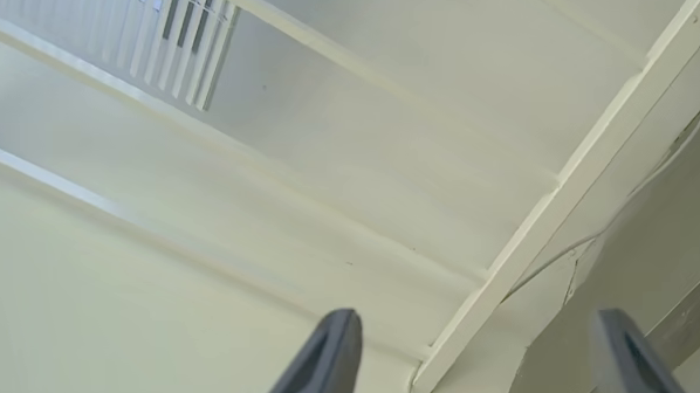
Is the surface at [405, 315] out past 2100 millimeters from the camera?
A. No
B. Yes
A. No
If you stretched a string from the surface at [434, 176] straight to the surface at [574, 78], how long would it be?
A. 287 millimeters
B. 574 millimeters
A. 287 millimeters
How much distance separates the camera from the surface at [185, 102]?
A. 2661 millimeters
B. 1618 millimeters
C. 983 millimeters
C. 983 millimeters
